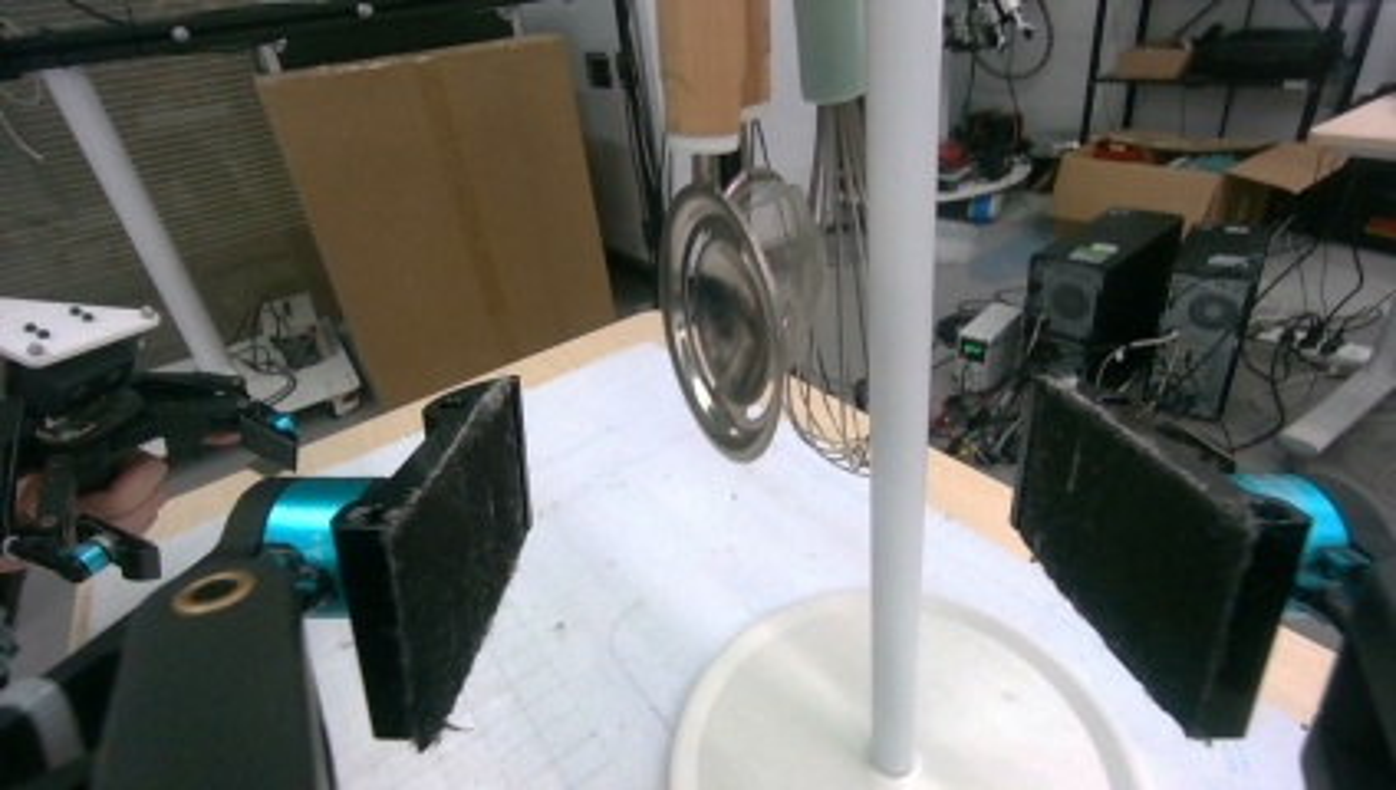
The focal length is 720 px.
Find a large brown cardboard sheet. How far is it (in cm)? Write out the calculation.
Position in the image: (436, 199)
Opposite edges: (319, 246), (581, 146)
Apparent size = √((581 - 319)² + (246 - 146)²) = 280 px
Actual size ≈ 72.3 cm
Distance from the camera = focal length · actual size / apparent size = 720 · 72.3 / 280 = 185.9 cm
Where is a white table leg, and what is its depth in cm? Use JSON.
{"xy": [143, 215], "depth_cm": 183.3}
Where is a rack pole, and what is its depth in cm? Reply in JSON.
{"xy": [900, 380], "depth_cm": 22.3}
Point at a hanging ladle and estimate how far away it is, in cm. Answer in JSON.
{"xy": [735, 314], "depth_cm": 18.8}
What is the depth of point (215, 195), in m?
2.167
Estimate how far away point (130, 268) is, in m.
2.180
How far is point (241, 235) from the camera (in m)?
2.243
